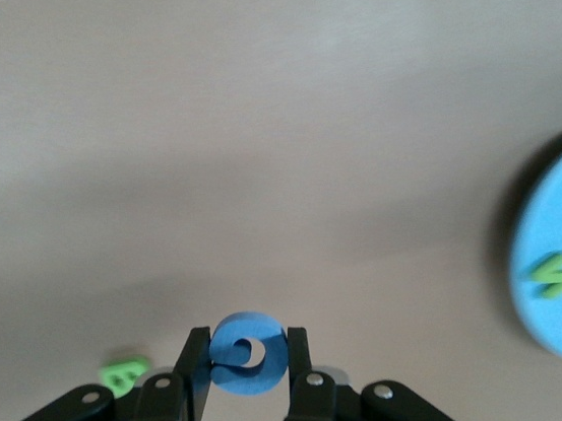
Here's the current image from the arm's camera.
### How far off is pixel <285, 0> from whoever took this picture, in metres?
0.243 m.

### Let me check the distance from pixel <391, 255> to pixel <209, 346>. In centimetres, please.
17.9 cm.

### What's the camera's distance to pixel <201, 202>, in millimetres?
268 mm.

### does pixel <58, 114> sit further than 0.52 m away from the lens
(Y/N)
N.

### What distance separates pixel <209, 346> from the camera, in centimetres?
15.3 cm.

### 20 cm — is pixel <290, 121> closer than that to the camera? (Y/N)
N.

